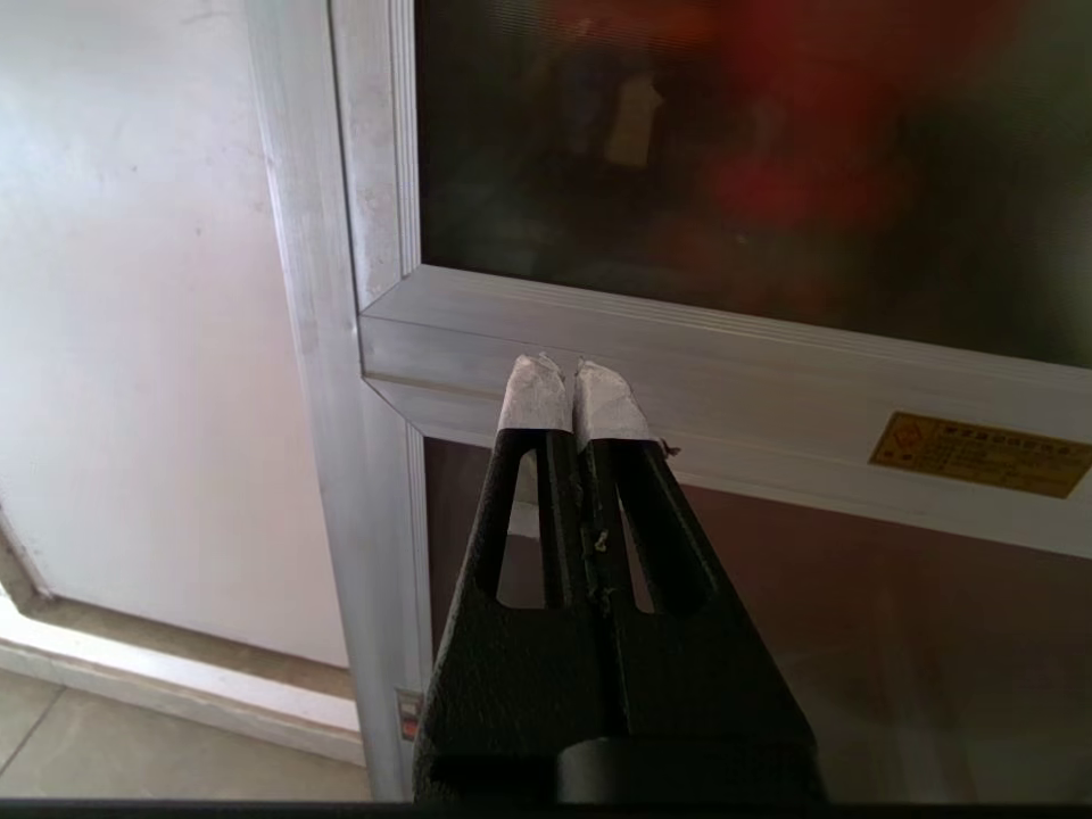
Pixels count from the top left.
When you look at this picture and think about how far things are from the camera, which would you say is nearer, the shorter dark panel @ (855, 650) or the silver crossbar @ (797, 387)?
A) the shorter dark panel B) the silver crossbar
B)
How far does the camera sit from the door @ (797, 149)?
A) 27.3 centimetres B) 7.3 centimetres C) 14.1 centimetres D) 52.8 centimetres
A)
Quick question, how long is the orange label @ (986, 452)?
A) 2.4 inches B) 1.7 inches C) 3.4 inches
C)
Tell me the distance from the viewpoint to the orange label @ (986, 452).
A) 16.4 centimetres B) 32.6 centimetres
B)
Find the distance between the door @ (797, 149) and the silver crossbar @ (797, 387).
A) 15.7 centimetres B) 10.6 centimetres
B)
